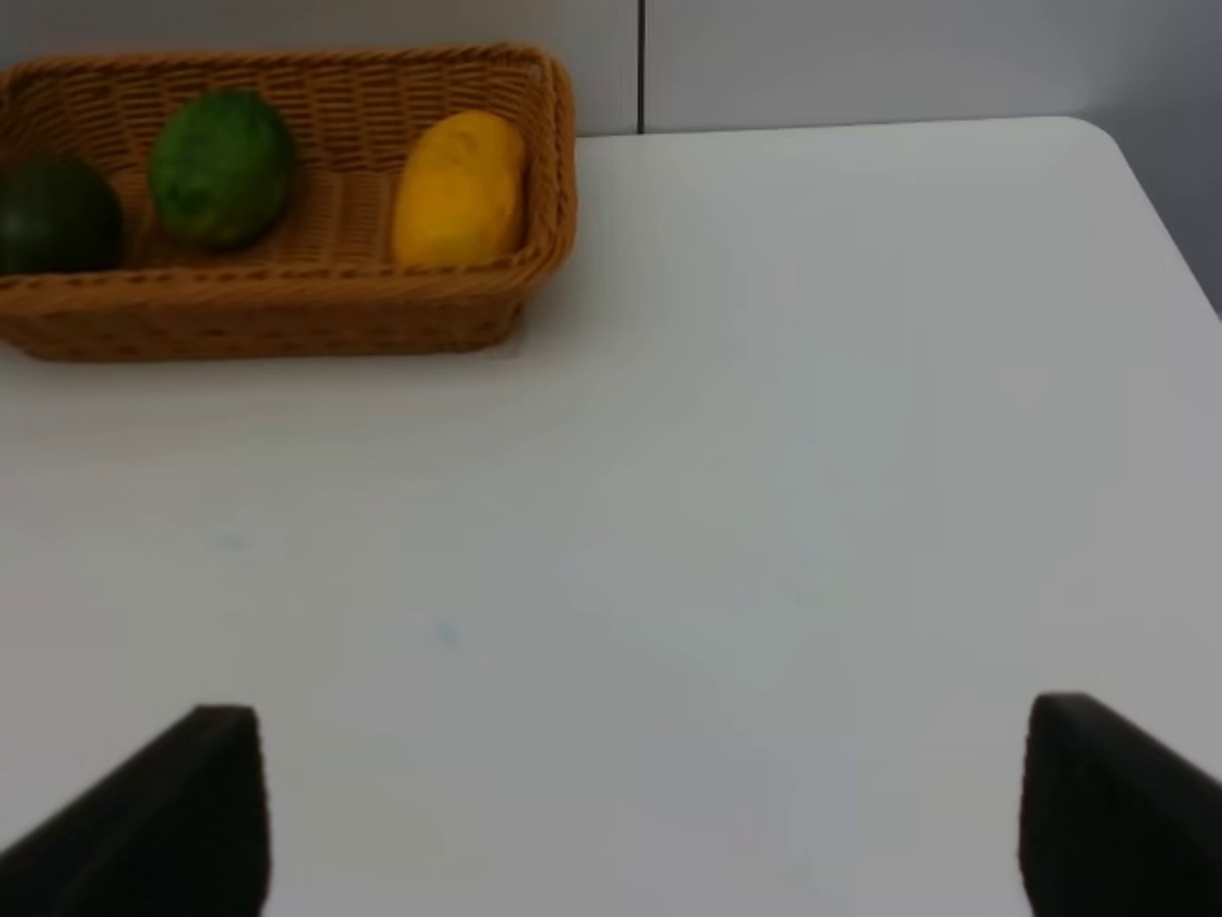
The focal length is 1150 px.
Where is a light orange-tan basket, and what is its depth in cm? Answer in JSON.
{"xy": [319, 287], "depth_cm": 47.2}
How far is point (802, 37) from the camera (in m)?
0.62
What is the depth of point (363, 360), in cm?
53.4
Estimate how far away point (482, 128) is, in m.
0.55
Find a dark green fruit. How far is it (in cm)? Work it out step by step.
Position in the image: (222, 161)
Endpoints: (222, 90), (222, 249)
Span in the image = 249 - 90 = 159 px
Physical span ≈ 7.6 cm
Depth = focal length × physical span / span in the image = 1150 × 7.6 / 159 = 55.0 cm
